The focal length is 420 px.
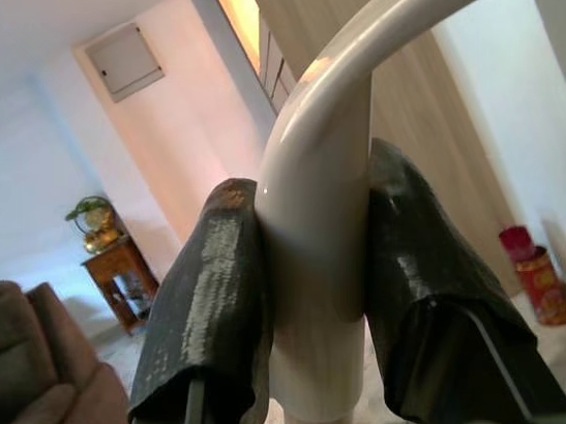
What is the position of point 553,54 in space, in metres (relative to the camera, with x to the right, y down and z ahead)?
(0.570, -0.334, 0.898)

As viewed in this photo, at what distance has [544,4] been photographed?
0.863 meters

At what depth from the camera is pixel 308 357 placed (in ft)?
0.291

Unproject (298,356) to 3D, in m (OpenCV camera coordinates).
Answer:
(0.003, 0.030, 0.089)

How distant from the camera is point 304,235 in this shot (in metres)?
0.071

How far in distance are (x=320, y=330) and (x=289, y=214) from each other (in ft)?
0.089

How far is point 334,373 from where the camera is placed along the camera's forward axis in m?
0.093

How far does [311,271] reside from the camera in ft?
0.245

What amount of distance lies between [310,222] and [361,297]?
0.77 inches

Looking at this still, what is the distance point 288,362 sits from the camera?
90 millimetres

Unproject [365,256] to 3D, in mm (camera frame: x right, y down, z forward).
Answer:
(14, 8, 75)

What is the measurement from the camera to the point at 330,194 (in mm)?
68

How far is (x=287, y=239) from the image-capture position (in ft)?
0.238

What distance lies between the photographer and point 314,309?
0.080m
